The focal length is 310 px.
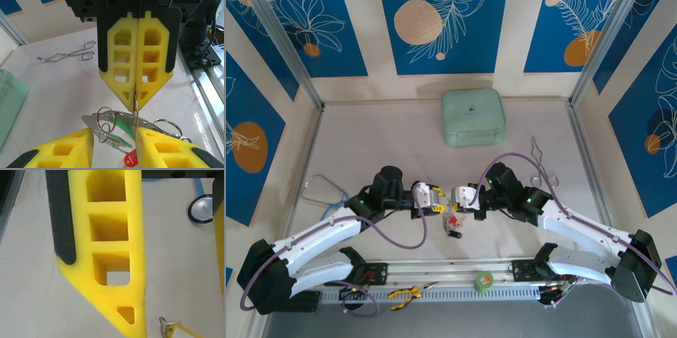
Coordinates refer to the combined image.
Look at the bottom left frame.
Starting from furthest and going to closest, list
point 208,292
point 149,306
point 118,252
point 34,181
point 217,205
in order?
point 34,181, point 208,292, point 149,306, point 217,205, point 118,252

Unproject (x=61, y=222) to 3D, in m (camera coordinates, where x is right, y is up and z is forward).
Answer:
(-0.014, 0.008, 0.090)

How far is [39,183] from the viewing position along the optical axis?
393mm

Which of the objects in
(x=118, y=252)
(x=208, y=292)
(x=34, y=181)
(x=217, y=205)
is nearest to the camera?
(x=118, y=252)

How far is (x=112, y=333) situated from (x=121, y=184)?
8.59 inches

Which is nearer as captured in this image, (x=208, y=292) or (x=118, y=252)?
(x=118, y=252)

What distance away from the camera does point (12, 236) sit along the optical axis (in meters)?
0.341

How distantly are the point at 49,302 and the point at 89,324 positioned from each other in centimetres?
4.3

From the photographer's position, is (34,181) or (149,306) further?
(34,181)

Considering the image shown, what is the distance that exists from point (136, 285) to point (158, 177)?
0.226ft

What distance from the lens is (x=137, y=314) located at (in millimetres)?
90

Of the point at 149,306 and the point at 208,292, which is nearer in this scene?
the point at 149,306

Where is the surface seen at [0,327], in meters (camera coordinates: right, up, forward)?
(-0.099, -0.066, 0.279)

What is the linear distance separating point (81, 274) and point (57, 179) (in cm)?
2.7

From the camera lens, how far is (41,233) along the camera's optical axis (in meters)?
0.348

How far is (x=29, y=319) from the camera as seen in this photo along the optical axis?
287 millimetres

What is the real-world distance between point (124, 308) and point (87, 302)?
0.712ft

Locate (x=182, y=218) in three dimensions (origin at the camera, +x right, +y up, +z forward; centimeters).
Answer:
(9.1, 4.5, 39.8)

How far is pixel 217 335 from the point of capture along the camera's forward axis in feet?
0.998

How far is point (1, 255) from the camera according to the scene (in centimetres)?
32.4

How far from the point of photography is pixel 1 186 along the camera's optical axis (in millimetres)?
366

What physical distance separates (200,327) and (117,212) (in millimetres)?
253

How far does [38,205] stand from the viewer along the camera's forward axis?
0.372 meters
